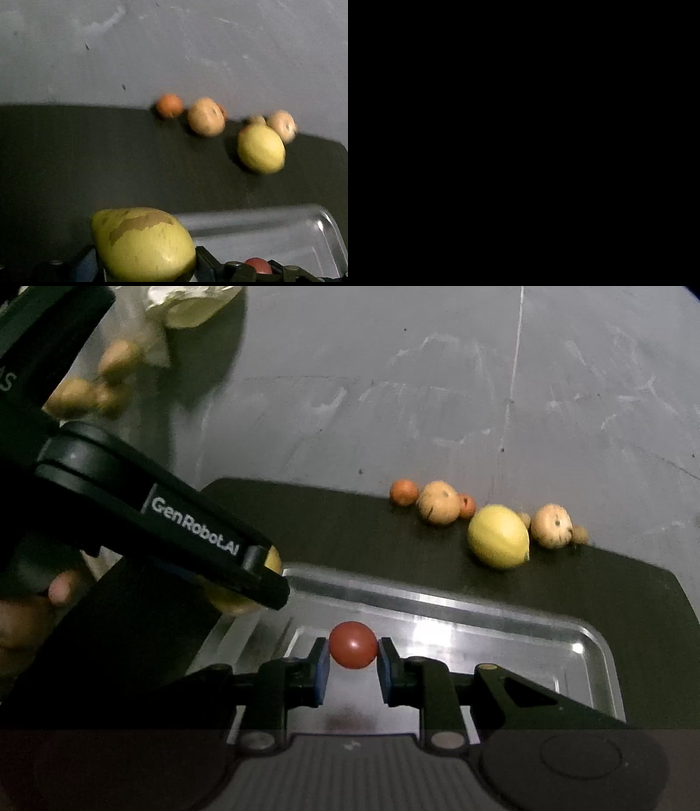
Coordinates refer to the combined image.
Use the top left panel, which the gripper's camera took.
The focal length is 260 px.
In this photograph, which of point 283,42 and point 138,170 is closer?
point 138,170

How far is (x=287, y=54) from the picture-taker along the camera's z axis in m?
0.320

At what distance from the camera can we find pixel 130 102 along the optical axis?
322 millimetres

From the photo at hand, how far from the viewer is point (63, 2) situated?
211 mm

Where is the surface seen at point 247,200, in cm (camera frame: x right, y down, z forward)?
(8.4, 6.5, 28.2)

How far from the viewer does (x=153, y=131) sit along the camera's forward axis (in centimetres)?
30.6

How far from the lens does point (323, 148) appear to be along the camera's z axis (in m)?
0.437

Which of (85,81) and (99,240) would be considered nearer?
(99,240)

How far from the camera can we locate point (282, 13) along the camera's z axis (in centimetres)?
27.3

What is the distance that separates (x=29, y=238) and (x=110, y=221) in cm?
9.5

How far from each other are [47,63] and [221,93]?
218 millimetres

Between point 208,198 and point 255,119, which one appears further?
point 255,119

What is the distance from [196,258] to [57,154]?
0.176 m

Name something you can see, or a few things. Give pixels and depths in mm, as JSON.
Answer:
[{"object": "metal tray", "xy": [329, 228], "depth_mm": 290}, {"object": "yellow-green mango", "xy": [142, 250], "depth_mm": 120}]

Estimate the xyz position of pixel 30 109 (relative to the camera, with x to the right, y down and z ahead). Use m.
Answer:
(-0.164, -0.043, 0.271)

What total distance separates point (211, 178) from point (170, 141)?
2.46 inches

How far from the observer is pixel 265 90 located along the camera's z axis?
0.360 m

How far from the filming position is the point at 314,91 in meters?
0.382
